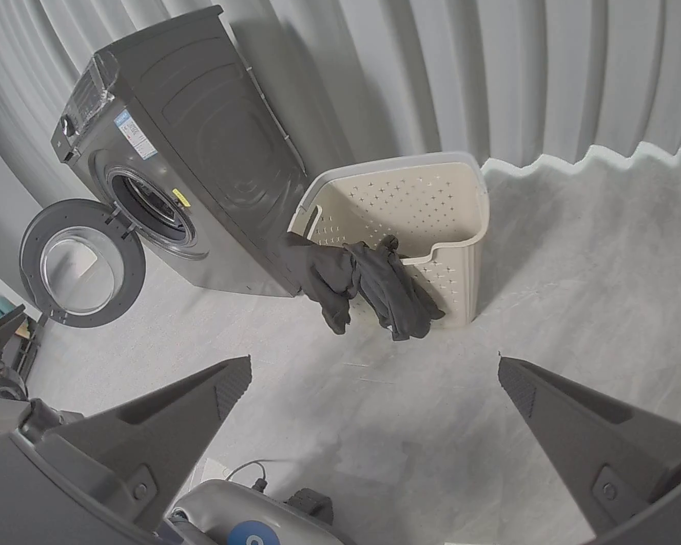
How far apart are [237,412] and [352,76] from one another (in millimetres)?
1112

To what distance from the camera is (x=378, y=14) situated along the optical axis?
511 millimetres

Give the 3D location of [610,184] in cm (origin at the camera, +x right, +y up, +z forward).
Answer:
(92.0, 26.0, 60.1)

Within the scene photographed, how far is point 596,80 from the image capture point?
44.6 cm

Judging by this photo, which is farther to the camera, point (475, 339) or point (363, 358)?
point (363, 358)

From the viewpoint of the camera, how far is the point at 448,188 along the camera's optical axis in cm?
54.8

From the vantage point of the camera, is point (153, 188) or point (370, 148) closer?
point (153, 188)

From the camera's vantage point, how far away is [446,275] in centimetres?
44.4

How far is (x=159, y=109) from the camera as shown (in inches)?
16.85

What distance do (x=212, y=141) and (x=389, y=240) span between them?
0.478 meters

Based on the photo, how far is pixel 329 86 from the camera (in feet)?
2.394

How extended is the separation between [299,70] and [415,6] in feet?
1.449

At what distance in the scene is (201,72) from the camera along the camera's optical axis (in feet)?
1.611

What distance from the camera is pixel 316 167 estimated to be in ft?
3.355

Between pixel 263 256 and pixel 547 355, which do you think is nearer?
pixel 547 355

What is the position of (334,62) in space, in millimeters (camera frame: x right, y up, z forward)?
(-32, 652, 680)

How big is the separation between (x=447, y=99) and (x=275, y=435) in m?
1.107

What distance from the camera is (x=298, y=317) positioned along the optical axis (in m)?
0.862

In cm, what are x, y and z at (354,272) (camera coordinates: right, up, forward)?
(2.4, 0.0, 45.2)

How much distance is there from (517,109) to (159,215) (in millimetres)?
1261

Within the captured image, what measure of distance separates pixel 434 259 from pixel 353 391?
0.422 meters
